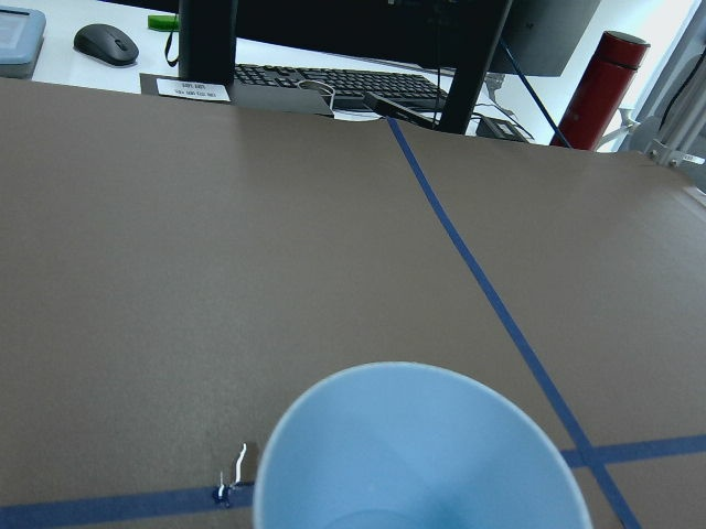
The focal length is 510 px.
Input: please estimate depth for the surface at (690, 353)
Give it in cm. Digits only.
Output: 35.9
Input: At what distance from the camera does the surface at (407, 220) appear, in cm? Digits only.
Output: 41.4
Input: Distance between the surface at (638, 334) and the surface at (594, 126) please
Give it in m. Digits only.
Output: 0.444
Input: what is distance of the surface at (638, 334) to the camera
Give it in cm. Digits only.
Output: 36.2
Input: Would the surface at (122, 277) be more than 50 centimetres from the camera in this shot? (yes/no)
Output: no
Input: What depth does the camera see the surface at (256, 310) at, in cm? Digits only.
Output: 29.6
